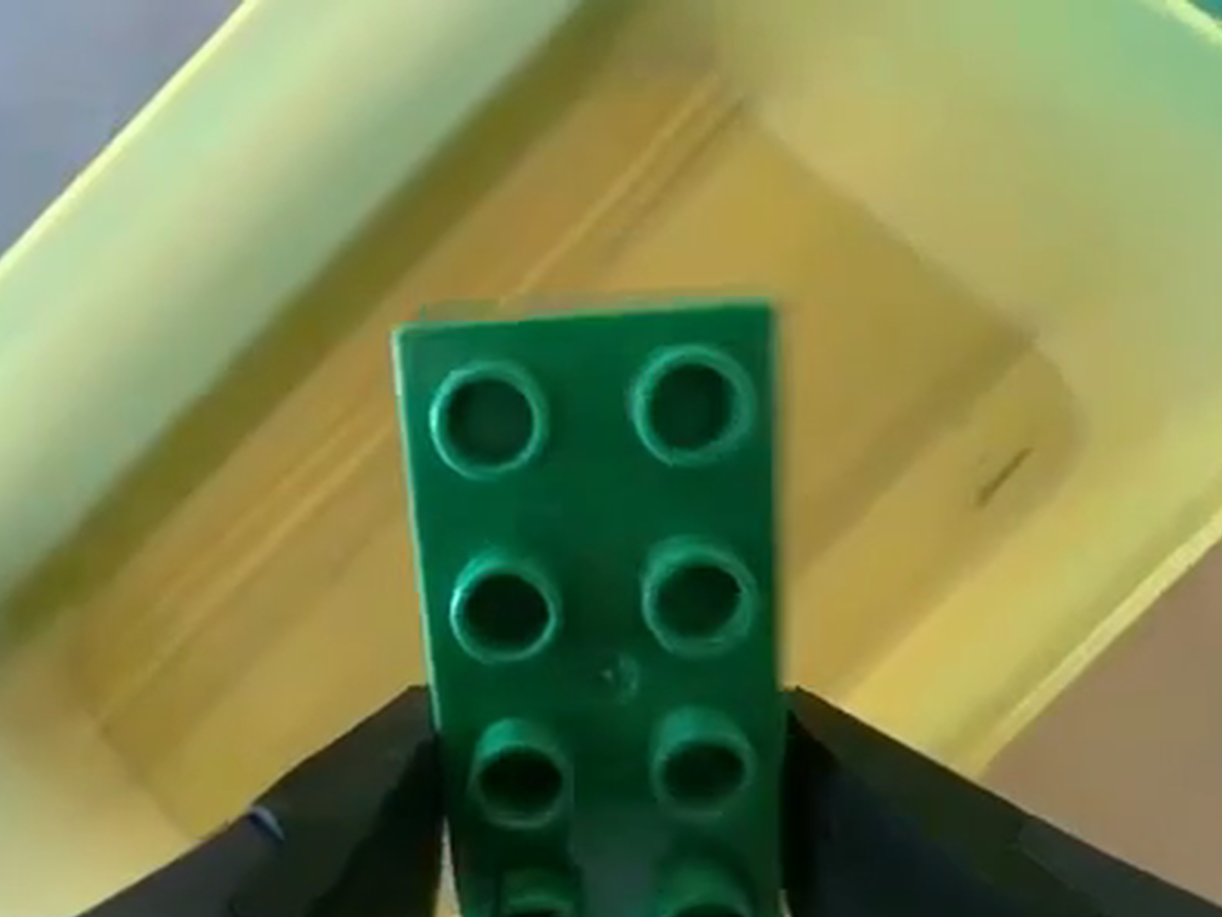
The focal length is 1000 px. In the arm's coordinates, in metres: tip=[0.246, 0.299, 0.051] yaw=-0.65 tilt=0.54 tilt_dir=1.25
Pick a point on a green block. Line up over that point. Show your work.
Green block: at (590, 418)
Going straight down, the gripper lands at: (624, 739)
Gap right in the picture ≈ 0.001 m
Gap up in the picture ≈ 0.027 m
Picture right, in the arm's axes = (cos(yaw), sin(yaw)) = (cos(-0.65), sin(-0.65)) = (0.796, -0.605)
Picture up, in the arm's axes = (-sin(yaw), cos(yaw)) = (0.605, 0.796)
Move = gap right × picture right + gap up × picture up = 0.001 × (0.796, -0.605) + 0.027 × (0.605, 0.796) = (0.017, 0.021) m
New position = tip + move = (0.246, 0.299) + (0.017, 0.021) = (0.263, 0.320) m
Distance to move = √(0.017² + 0.021²) = 0.027 m
Already lined up (within 0.02 m)? 0.027 ≥ 0.02, so no
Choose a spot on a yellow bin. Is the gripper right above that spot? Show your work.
Yellow bin: at (54, 612)
Going straight down, the gripper lands at: (624, 739)
Gap right in the picture ≈ -0.110 m
Gap up in the picture ≈ 0.022 m
Picture right, in the arm's axes = (cos(yaw), sin(yaw)) = (cos(-0.65), sin(-0.65)) = (0.796, -0.605)
Picture up, in the arm's axes = (-sin(yaw), cos(yaw)) = (0.605, 0.796)
Move = gap right × picture right + gap up × picture up = -0.110 × (0.796, -0.605) + 0.022 × (0.605, 0.796) = (-0.074, 0.084) m
New position = tip + move = (0.246, 0.299) + (-0.074, 0.084) = (0.172, 0.383) m
Distance to move = √((-0.074)² + 0.084²) = 0.112 m
Lined up (within 0.02 m)? 0.112 ≥ 0.02, so no
